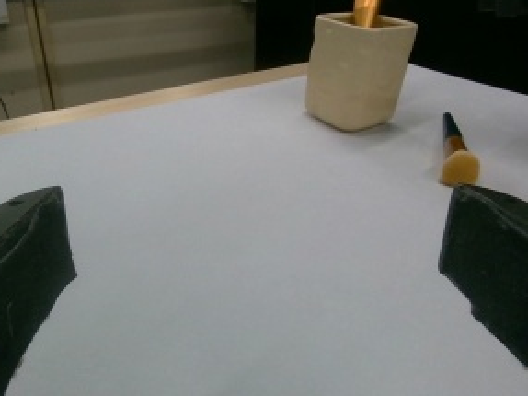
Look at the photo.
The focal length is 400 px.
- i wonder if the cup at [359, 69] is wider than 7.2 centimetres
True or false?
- true
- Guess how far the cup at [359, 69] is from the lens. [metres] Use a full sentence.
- The cup at [359, 69] is at a depth of 0.387 metres.
